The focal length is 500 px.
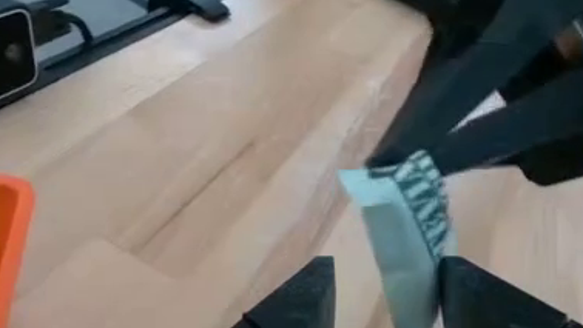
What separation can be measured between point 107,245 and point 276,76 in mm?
192

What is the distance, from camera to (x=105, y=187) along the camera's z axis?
10.02 inches

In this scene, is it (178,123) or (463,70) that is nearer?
(463,70)

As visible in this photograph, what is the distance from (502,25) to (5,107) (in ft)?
0.85

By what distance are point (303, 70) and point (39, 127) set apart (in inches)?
7.58

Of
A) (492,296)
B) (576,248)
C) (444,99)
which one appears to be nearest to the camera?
(492,296)

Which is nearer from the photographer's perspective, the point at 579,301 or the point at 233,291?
the point at 233,291

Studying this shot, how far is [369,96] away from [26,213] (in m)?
0.28

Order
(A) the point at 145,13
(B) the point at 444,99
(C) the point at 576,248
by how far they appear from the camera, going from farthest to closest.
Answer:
(A) the point at 145,13
(C) the point at 576,248
(B) the point at 444,99

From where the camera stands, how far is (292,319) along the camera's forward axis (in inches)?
2.90

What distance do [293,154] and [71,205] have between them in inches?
5.07

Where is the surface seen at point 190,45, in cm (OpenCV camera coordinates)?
(-7.2, -8.5, 37.4)

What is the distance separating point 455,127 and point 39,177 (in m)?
0.21

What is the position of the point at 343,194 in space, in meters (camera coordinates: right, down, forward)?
(0.031, 0.019, 0.299)

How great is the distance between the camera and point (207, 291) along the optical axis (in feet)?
0.74

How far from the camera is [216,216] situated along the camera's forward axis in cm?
26.0

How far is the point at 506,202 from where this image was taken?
0.34 m

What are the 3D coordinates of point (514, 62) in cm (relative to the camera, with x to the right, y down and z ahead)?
(5.0, -2.3, 10.9)

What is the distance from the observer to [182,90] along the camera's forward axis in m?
0.33

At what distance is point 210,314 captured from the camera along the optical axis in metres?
0.22

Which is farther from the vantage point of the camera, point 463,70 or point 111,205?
point 111,205

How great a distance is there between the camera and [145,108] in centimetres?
30.7

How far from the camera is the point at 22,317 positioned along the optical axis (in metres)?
0.20
